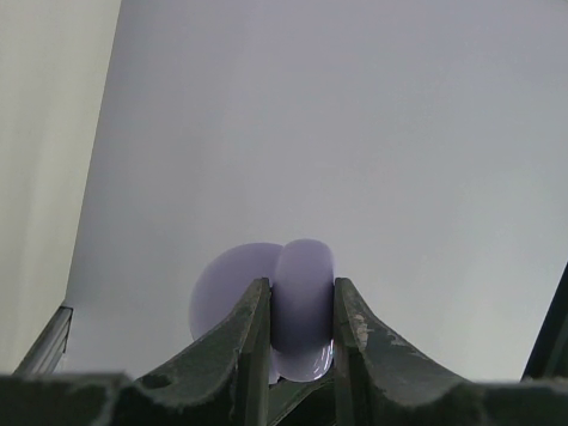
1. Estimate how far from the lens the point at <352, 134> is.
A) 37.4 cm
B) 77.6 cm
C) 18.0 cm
B
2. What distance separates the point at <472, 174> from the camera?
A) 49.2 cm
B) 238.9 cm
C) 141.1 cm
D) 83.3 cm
D
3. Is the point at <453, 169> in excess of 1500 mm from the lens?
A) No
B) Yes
A
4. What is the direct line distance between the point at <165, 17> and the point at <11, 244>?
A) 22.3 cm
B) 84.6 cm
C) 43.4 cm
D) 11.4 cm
C
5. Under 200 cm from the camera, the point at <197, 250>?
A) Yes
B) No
A
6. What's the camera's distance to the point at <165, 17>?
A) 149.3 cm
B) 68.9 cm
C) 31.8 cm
B
